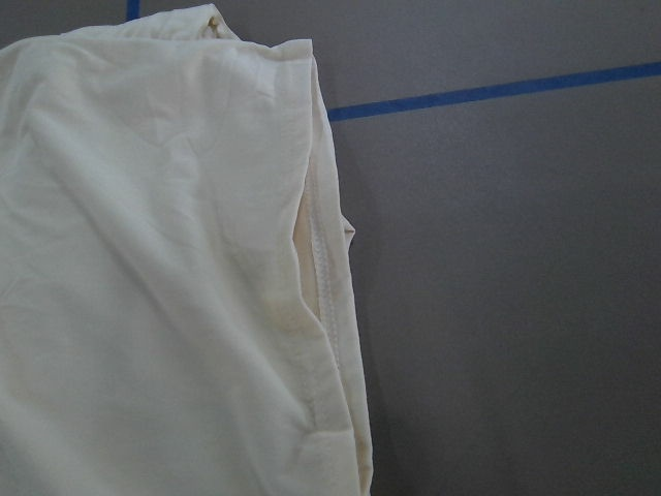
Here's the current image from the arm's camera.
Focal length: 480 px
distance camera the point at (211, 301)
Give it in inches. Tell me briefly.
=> Close to 10.2 inches.
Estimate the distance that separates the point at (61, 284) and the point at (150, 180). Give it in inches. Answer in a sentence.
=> They're about 3.0 inches apart.
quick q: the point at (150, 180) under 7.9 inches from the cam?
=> No.
